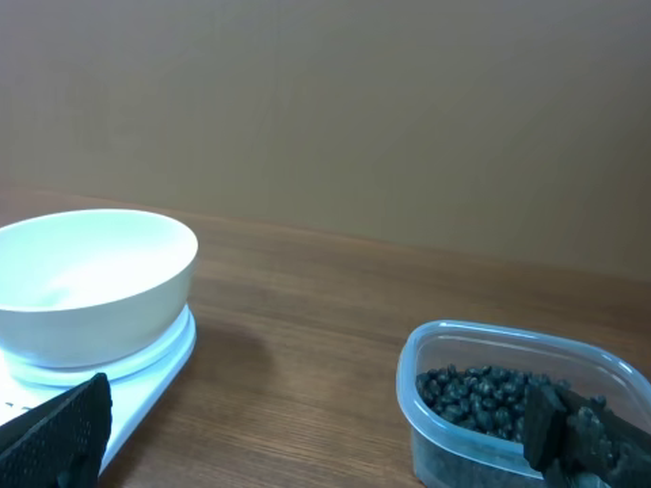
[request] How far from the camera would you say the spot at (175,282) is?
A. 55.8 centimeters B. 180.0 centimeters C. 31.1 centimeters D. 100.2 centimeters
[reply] C.
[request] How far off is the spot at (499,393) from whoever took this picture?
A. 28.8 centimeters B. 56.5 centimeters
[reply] A.
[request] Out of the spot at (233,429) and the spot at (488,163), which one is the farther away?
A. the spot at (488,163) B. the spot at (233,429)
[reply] A.
